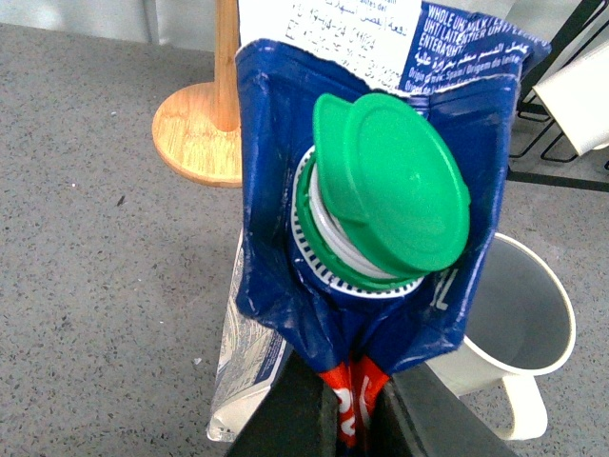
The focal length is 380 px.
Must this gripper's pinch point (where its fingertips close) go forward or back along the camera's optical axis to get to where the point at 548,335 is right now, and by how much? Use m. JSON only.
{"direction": "forward", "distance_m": 0.104}

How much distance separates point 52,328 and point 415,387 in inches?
9.69

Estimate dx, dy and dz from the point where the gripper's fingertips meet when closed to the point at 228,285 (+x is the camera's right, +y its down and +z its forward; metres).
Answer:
(-0.065, 0.018, 0.175)

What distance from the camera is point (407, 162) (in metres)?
0.07

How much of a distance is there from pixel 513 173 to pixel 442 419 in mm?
409

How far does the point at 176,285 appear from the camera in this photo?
0.27 m

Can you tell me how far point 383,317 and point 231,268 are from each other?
0.22m

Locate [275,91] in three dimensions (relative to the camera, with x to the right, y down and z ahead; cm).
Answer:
(-0.5, -2.7, 7.1)

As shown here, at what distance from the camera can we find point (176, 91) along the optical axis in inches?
14.48

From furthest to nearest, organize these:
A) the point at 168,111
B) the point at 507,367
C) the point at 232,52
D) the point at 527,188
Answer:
the point at 527,188
the point at 168,111
the point at 232,52
the point at 507,367

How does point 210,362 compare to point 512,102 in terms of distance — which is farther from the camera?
point 210,362

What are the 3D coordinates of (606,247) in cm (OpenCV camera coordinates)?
(30.7, 1.3, 38.2)

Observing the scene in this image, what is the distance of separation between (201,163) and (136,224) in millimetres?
74

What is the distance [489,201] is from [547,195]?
0.41 metres

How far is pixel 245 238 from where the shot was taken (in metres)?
0.06

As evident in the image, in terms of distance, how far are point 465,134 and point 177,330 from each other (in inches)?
8.85

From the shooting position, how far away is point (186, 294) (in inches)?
10.46

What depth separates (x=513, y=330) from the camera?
0.746 ft

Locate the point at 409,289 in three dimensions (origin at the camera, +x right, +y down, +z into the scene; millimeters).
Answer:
(20, 10, 70)

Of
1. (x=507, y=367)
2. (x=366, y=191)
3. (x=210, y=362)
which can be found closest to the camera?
(x=366, y=191)

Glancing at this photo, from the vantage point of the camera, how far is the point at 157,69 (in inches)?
15.65

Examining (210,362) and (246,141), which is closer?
(246,141)

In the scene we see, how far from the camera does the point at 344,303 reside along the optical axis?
7.2 cm

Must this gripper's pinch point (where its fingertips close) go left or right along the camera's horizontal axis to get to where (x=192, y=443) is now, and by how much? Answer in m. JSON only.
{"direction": "left", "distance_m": 0.073}

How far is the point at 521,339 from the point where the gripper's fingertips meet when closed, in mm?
172

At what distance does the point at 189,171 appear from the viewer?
0.32 m

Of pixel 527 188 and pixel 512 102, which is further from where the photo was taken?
pixel 527 188
